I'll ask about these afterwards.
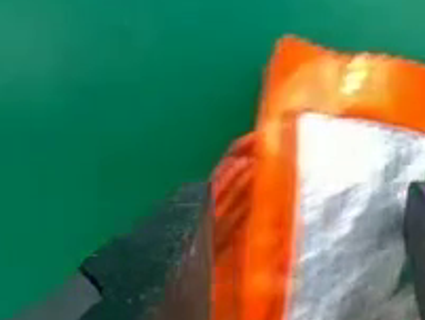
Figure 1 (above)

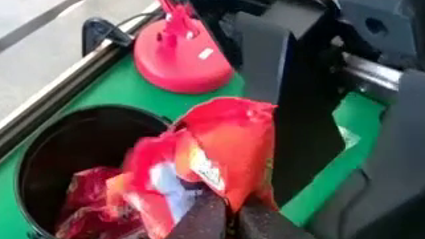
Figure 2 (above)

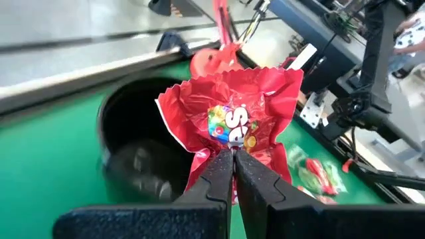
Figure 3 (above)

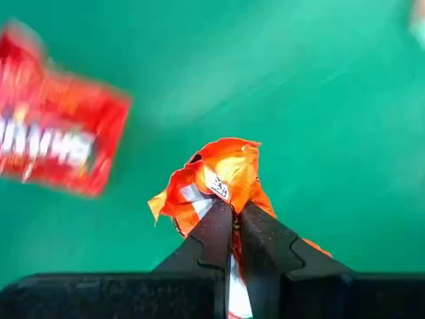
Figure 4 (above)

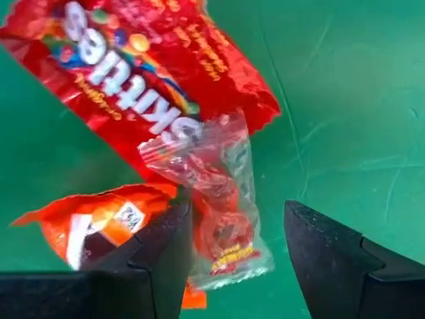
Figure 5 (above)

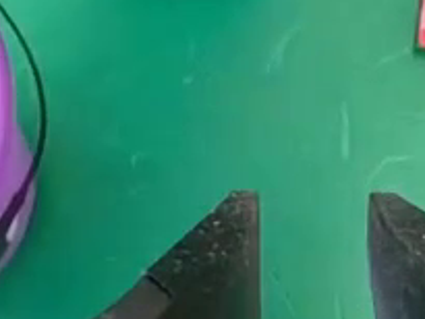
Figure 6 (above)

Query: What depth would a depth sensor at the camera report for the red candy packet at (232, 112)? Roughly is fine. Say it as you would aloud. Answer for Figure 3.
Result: Twelve centimetres
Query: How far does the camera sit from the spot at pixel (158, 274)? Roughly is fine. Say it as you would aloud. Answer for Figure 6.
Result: Eight centimetres
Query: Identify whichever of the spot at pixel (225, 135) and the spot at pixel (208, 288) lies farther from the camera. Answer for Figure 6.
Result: The spot at pixel (225, 135)
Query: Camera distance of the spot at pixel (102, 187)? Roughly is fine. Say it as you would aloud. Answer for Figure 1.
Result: Twelve centimetres
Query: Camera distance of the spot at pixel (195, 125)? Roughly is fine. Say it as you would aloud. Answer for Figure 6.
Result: Thirty-six centimetres
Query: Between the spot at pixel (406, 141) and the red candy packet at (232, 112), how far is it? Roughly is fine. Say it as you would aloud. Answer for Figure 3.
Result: Ninety-two centimetres
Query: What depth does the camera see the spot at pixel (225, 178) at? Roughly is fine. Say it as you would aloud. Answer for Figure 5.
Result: Eleven centimetres
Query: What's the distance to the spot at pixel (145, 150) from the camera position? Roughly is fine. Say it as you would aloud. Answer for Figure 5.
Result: Eleven centimetres
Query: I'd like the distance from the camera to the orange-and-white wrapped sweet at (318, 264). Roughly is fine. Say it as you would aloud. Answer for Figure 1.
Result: Eleven centimetres
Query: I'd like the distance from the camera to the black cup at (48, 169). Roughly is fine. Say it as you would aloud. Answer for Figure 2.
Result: Thirty-eight centimetres
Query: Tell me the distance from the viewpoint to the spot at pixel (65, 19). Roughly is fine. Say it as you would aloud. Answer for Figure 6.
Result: Thirty-eight centimetres
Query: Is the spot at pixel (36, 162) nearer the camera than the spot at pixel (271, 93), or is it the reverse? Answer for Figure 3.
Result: The spot at pixel (271, 93)
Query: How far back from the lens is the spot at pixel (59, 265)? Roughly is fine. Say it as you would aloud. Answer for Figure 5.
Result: Twelve centimetres
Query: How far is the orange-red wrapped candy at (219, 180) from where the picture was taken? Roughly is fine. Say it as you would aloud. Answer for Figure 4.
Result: Ten centimetres
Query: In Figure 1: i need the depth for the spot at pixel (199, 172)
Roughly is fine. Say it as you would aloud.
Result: Twelve centimetres
